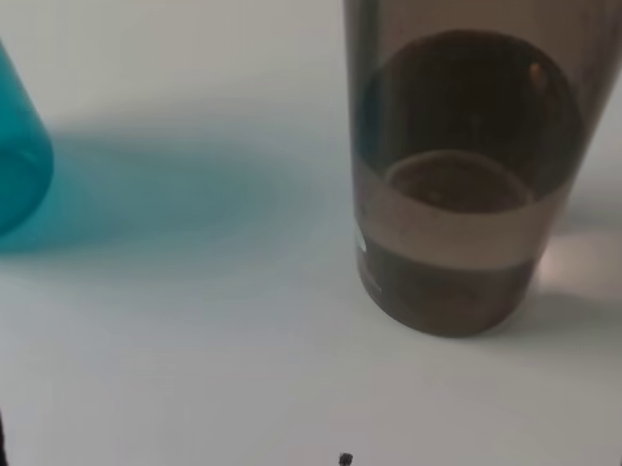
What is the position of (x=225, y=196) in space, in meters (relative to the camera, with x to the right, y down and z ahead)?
(-0.036, -0.015, 0.334)

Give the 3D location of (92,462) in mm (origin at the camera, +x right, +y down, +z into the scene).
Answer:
(-76, 80, 280)

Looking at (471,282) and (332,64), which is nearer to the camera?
(471,282)

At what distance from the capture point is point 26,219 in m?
0.330

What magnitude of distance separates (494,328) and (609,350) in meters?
0.040

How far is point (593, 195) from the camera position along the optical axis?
32.9 centimetres

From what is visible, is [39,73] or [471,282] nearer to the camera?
[471,282]

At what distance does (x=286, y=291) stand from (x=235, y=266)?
0.024m

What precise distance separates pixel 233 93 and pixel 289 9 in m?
0.056

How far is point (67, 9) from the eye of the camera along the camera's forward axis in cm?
38.7

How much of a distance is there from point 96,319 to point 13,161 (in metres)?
0.069

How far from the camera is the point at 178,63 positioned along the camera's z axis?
14.58 inches

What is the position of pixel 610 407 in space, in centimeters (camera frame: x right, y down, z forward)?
(10.3, 6.0, 28.2)

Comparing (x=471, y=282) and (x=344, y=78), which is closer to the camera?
(x=471, y=282)

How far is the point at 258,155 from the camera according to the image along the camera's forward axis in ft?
1.127

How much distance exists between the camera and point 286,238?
32.3 centimetres

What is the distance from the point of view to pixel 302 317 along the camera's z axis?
11.99 inches

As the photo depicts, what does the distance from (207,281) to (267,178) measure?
5.4 centimetres

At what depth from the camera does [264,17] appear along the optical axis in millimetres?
382

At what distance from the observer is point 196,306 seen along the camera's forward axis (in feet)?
1.013
